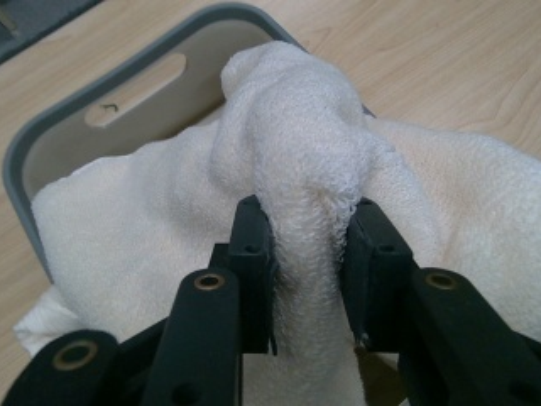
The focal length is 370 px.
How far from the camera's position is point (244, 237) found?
83 mm

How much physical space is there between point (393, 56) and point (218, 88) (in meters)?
0.158

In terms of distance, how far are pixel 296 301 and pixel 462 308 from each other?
0.142 feet

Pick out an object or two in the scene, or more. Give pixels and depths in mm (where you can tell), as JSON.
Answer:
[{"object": "towel", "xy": [306, 161]}, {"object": "grey plastic basket", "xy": [22, 161], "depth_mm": 229}]

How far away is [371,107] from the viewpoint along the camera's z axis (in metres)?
0.311

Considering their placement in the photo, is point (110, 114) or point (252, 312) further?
point (110, 114)

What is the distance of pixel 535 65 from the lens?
0.309 meters

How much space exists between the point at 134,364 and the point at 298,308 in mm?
44

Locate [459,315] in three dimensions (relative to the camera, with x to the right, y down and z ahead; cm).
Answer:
(3.1, 1.9, 6.1)

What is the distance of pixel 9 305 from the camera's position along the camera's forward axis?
0.283m

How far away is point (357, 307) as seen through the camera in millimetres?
83

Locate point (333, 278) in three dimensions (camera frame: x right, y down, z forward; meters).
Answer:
(0.017, 0.020, 0.096)

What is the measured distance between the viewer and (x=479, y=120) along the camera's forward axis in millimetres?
298

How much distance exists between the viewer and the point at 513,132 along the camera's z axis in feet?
0.958

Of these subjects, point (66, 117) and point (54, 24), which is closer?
point (66, 117)

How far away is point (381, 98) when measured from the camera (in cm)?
31.3

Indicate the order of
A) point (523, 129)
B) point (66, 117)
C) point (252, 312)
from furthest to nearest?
1. point (523, 129)
2. point (66, 117)
3. point (252, 312)

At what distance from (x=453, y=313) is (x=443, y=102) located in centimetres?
28.9
